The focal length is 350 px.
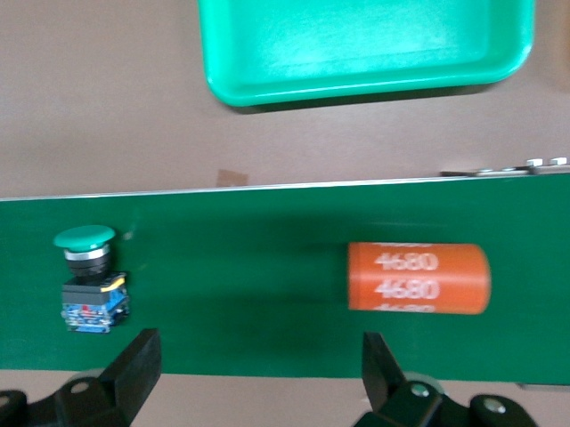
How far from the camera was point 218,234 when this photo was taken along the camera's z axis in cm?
25.6

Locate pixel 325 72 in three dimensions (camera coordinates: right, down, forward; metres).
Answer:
(0.033, -0.123, 0.296)

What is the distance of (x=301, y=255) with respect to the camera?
25.1cm

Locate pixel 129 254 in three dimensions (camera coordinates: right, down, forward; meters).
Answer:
(-0.123, 0.031, 0.268)

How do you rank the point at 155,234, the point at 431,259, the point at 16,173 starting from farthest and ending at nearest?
1. the point at 16,173
2. the point at 155,234
3. the point at 431,259

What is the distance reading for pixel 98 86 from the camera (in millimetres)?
326

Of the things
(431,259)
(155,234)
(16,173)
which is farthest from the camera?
(16,173)

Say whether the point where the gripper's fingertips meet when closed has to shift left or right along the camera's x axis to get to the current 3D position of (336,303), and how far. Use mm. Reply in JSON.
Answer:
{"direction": "right", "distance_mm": 47}

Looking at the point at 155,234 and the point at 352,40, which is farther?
the point at 352,40

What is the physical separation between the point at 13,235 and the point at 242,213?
193mm

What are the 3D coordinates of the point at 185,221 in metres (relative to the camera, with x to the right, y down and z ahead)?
(-0.076, 0.005, 0.258)

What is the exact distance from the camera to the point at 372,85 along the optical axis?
270mm

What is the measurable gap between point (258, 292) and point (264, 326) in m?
0.03

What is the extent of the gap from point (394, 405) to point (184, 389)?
0.33 meters

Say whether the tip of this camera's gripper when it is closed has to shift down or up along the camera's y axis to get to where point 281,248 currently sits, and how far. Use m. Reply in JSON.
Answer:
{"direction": "up", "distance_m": 0.035}

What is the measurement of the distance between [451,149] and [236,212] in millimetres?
191

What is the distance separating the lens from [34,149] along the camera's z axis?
0.34 m

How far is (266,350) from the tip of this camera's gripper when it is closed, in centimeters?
11.2

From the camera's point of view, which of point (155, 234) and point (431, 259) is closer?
point (431, 259)

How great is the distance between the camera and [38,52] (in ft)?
1.08

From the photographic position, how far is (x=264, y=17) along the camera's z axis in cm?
29.7

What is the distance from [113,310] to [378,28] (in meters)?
0.31

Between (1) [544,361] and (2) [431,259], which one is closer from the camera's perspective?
(2) [431,259]

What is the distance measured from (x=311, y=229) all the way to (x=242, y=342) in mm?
106

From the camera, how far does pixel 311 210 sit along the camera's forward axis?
24.6cm

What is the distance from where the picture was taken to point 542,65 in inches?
10.83

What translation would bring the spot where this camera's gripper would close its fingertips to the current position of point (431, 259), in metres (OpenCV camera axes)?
(0.098, -0.033, 0.044)
